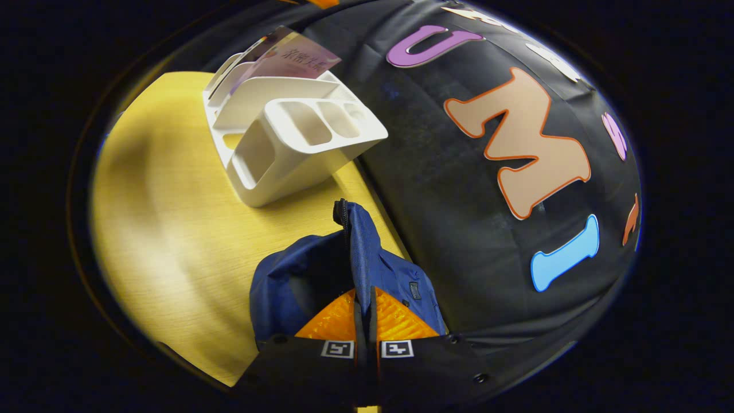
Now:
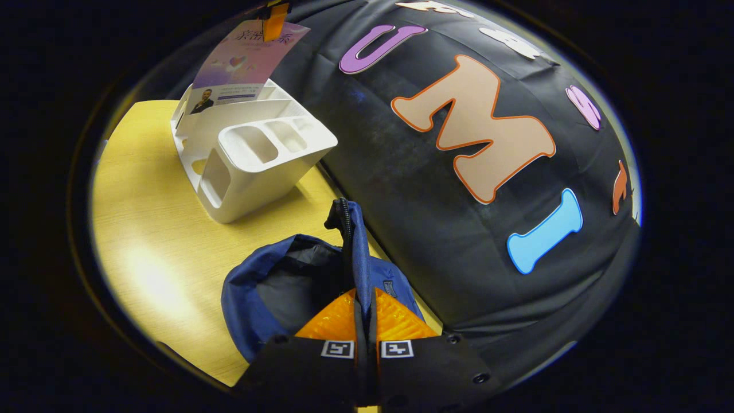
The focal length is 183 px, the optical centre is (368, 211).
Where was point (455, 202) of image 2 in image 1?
[492, 213]
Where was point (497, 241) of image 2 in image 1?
[523, 257]
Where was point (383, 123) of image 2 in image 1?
[432, 123]
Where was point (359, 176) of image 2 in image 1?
[398, 173]
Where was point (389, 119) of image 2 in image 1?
[439, 119]
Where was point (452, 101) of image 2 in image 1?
[505, 111]
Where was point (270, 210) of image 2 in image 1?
[305, 198]
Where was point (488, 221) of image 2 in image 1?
[518, 237]
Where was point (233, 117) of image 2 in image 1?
[276, 92]
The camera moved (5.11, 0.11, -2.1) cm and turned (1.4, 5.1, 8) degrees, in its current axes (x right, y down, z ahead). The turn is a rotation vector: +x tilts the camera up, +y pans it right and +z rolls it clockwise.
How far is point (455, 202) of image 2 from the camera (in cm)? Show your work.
In image 1: (492, 213)
Lens distortion: too large to triangulate
Depth: about 43.1 cm
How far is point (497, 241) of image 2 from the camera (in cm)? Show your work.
In image 1: (523, 257)
Lens distortion: too large to triangulate
Depth: about 40.8 cm
